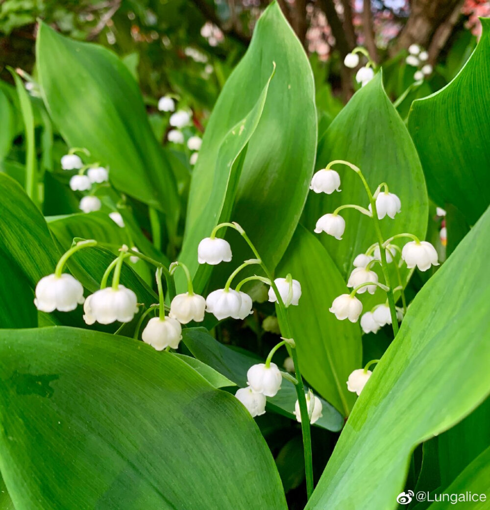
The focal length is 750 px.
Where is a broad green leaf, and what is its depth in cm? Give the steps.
Location: (378, 165)
Edges: (370, 301), (376, 75)
Size in the image = √((376 - 370)² + (301 - 75)²) = 226 px
Physical size ≈ 5.6 cm
Depth = focal length × physical size / size in the image = 750 × 5.6 / 226 = 18.6 cm
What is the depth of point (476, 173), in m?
0.18
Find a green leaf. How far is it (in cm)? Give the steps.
Location: (105, 116)
Edges: (40, 23), (177, 217)
Size in the image = √((177 - 40)² + (217 - 23)²) = 237 px
Physical size ≈ 7.5 cm
Depth = focal length × physical size / size in the image = 750 × 7.5 / 237 = 23.7 cm
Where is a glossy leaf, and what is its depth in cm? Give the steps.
Location: (321, 324)
Edges: (300, 225), (344, 415)
Size in the image = √((344 - 300)² + (415 - 225)²) = 195 px
Physical size ≈ 4.7 cm
Depth = focal length × physical size / size in the image = 750 × 4.7 / 195 = 18.1 cm
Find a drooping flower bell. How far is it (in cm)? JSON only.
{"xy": [59, 293], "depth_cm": 13.3}
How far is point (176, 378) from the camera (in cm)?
13.9
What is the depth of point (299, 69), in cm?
19.1
